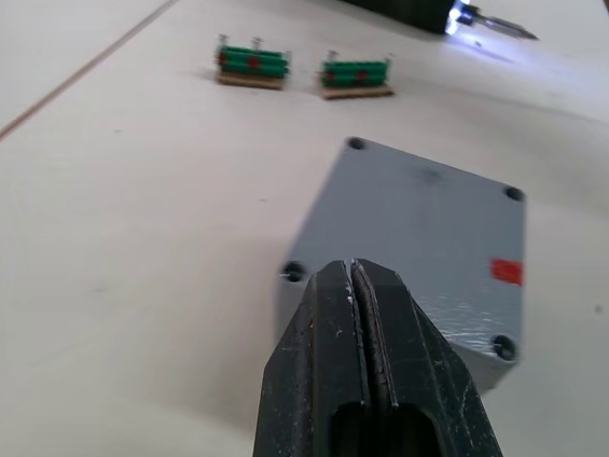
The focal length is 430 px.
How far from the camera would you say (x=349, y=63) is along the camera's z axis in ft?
0.904

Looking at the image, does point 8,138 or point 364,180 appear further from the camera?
point 8,138

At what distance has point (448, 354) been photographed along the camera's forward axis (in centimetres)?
6.6

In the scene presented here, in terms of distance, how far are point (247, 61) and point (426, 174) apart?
0.536 ft

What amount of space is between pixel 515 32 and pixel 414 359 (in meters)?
0.419

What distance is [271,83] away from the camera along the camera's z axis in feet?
0.911

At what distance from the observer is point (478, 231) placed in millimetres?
143

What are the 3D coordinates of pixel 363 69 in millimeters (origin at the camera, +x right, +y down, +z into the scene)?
(38, -103, 276)

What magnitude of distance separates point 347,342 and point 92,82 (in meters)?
0.271

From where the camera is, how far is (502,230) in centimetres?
14.5

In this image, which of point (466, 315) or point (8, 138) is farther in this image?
point (8, 138)

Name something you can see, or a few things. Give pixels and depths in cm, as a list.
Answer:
- lid (428, 240): 13.7 cm

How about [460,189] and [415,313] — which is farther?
[460,189]

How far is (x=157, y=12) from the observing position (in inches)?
13.26

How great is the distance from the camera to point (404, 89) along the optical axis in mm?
298

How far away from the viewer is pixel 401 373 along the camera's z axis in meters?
0.060

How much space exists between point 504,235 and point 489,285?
0.93 inches

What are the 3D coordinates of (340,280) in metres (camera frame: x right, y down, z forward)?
(0.007, 0.010, 0.080)
